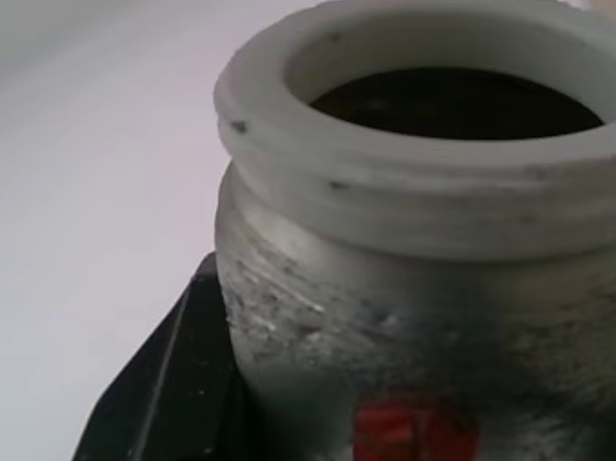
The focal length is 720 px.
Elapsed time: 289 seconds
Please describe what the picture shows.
A worn grey and white cylindrical object with a dark opening and a red patch near the bottom fills much of the view, with a dark shape to its left and a plain pale background.
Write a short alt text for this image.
Blurry close-up of a round, scuffed container with a thick pale rim and a dark opening.
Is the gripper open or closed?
It isn't clear from this photo, because the gripper's jaws can't be made out well enough to tell.
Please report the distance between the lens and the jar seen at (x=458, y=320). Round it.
It's roughly 6 centimetres from the lens.
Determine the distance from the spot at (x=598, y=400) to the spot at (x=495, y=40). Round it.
Approximately 3 centimetres.
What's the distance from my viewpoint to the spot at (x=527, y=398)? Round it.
6 centimetres from the camera.
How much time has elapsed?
289 seconds
